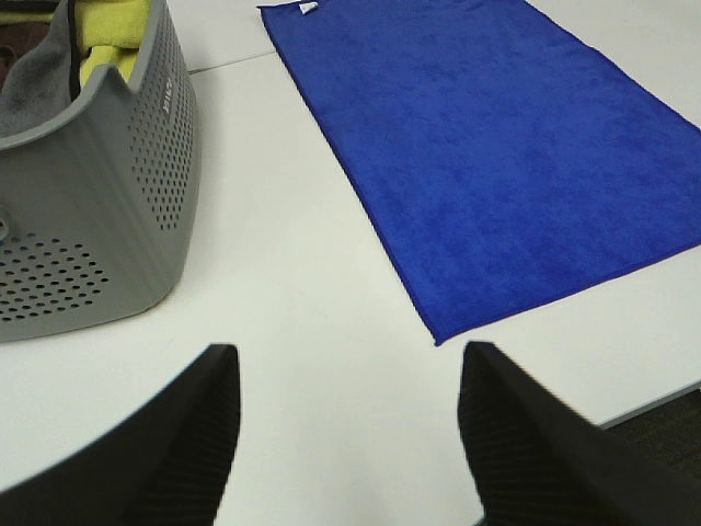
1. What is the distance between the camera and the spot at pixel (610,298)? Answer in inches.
The spot at pixel (610,298) sits about 16.6 inches away.
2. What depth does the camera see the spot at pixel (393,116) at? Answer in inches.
23.2 inches or so.
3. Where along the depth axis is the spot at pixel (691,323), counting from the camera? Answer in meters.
About 0.400 meters from the camera.
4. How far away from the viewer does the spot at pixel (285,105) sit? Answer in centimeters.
About 62.5 centimeters.
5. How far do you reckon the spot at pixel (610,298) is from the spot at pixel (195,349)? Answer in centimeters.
About 32.5 centimeters, straight-line.
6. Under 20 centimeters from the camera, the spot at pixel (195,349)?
No
